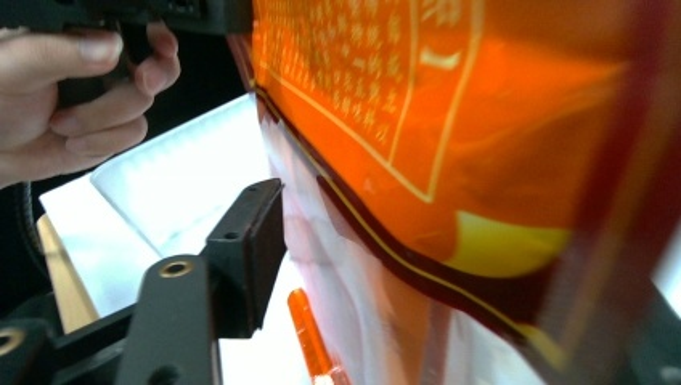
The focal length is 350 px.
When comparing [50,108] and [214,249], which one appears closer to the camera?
[214,249]

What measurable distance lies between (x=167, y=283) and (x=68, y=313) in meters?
0.339

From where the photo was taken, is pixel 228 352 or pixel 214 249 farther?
pixel 228 352

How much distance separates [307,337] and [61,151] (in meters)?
0.188

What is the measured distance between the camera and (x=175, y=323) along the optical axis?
0.055 metres

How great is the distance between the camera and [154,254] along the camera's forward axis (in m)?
0.331

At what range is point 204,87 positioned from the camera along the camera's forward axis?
119.4 cm

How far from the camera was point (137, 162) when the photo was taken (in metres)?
0.312

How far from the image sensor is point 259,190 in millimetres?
104

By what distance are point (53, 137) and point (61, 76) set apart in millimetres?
56

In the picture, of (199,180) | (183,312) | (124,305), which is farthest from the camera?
(199,180)

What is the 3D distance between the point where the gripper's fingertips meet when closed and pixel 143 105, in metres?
0.161

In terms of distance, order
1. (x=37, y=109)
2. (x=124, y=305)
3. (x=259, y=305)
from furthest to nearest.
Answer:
(x=124, y=305)
(x=37, y=109)
(x=259, y=305)

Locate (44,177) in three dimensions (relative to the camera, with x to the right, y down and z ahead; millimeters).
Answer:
(-187, -9, 219)

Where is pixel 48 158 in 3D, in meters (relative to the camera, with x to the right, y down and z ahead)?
(-0.174, -0.020, 0.207)

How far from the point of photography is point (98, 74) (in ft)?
0.546

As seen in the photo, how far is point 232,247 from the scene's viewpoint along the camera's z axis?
7.5 cm

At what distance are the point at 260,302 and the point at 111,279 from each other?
1.006 ft

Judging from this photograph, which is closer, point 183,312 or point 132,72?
point 183,312

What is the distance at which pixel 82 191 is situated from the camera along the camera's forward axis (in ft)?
1.531

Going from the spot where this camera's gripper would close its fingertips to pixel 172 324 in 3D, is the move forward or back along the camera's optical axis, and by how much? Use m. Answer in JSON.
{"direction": "back", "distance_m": 0.058}

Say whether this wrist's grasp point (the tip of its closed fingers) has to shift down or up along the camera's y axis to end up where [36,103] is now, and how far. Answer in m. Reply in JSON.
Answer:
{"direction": "up", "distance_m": 0.053}

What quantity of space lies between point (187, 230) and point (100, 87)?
19.3 centimetres

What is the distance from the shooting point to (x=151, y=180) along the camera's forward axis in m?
0.325

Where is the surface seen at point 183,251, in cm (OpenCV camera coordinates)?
(-14.7, 5.6, 32.8)

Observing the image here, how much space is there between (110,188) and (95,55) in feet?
0.607

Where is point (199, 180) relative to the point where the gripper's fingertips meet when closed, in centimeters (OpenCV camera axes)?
(-15.2, -1.9, 24.5)
